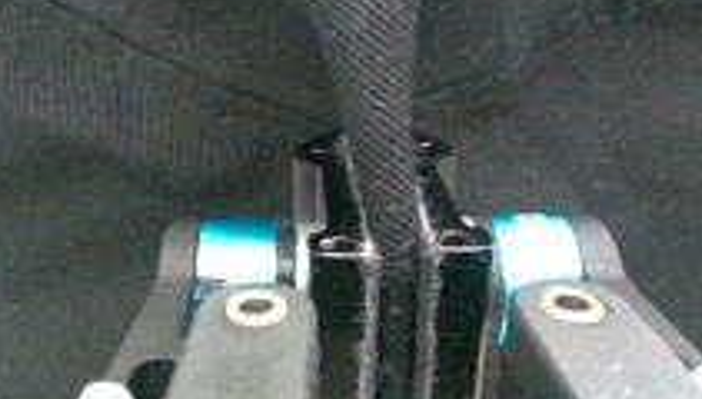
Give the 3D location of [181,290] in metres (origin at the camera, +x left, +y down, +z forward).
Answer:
(0.018, 0.010, 0.077)

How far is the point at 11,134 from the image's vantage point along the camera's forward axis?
0.094m

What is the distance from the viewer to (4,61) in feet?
0.296

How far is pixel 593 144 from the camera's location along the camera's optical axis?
4.30 inches

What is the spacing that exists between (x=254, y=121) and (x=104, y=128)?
0.066 feet

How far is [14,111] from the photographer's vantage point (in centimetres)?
9.2

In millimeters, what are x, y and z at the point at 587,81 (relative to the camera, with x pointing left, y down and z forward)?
(-34, -17, 108)

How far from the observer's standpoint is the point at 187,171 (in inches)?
3.85

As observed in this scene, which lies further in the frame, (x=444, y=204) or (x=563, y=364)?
(x=444, y=204)

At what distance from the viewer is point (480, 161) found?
10.7 centimetres

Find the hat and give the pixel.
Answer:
(387, 18)

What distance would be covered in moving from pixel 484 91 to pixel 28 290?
2.89 inches

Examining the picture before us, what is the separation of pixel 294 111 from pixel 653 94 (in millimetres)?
53

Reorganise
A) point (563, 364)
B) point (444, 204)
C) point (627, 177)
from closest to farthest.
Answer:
point (563, 364), point (444, 204), point (627, 177)

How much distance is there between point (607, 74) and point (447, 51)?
0.088ft

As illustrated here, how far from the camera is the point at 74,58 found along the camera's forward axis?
0.298 ft

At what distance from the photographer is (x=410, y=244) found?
0.268 feet

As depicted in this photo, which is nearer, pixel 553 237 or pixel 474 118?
pixel 553 237
